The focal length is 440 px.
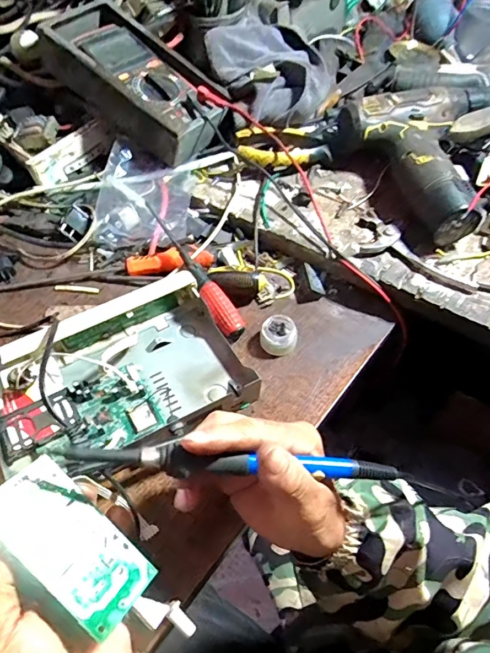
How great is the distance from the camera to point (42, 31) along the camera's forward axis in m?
0.53

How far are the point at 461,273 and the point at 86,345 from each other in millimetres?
370

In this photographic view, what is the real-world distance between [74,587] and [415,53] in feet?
2.86

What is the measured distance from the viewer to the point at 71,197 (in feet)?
1.77

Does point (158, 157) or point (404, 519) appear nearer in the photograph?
point (404, 519)

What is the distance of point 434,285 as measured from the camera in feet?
1.41

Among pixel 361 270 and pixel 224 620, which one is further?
pixel 224 620

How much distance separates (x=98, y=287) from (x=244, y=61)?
1.097 feet

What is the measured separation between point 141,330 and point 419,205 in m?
0.30

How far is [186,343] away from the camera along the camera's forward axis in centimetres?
43.0

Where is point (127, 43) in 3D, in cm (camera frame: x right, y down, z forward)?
(-14.5, -34.2, 57.3)

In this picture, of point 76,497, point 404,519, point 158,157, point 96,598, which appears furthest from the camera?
point 158,157

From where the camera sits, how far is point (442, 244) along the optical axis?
1.497ft

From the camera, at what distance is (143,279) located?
476mm

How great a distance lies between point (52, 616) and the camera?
23.5cm

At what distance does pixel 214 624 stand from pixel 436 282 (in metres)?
0.51

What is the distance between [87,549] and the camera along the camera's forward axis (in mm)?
246

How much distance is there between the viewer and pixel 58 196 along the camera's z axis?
0.55 metres

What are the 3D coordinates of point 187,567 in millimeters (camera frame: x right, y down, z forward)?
(-43, 179, 308)

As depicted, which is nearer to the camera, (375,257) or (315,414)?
(315,414)

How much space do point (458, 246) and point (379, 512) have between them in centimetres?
28.8

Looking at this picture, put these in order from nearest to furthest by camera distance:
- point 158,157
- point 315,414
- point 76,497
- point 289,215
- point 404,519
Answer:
1. point 76,497
2. point 404,519
3. point 315,414
4. point 289,215
5. point 158,157

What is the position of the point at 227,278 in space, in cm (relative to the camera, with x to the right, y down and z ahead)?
(-1.7, -4.6, 44.2)
